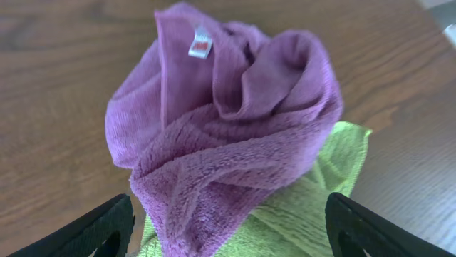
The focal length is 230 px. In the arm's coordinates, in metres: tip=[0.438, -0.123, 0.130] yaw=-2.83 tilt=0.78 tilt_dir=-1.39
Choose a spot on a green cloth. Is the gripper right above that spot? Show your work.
Green cloth: pixel (282, 230)
Spot straight below the gripper: (213, 211)
Offset right in the picture: about 0.049 m
Offset up in the picture: about -0.013 m
Picture right, in the arm's axes = (cos(yaw), sin(yaw)) = (cos(-2.83), sin(-2.83)) = (-0.952, -0.307)
Picture up, in the arm's axes = (-sin(yaw), cos(yaw)) = (0.307, -0.952)
Move = offset right * picture right + offset up * picture up = 0.049 * (-0.952, -0.307) + (-0.013) * (0.307, -0.952) = (-0.051, -0.003) m
Target = tip + move = (0.438, -0.123) + (-0.051, -0.003) = (0.387, -0.126) m
Distance to move = sqrt((-0.051)^2 + (-0.003)^2) = 0.051 m
Lined up (within 0.02 m)? 0.051 >= 0.02, so no
